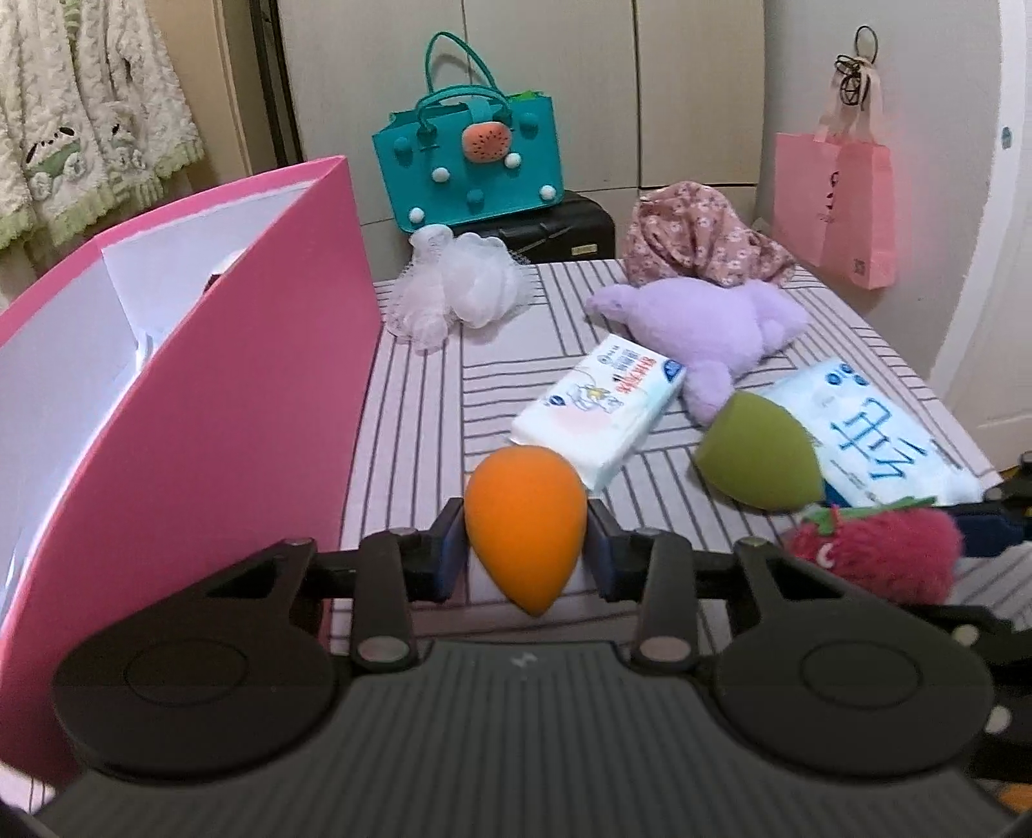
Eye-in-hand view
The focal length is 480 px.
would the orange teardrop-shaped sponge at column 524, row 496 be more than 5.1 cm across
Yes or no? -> no
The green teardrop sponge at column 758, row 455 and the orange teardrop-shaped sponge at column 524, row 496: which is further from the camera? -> the green teardrop sponge
